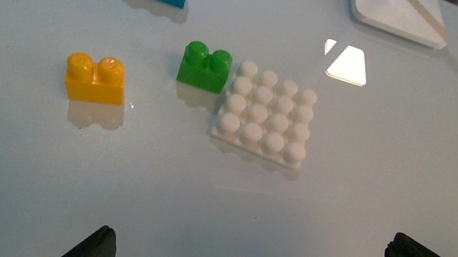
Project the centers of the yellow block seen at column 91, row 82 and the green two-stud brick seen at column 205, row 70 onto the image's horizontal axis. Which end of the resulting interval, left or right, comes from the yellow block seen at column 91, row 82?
Left
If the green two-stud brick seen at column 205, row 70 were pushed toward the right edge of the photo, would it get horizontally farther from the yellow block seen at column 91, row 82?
Yes
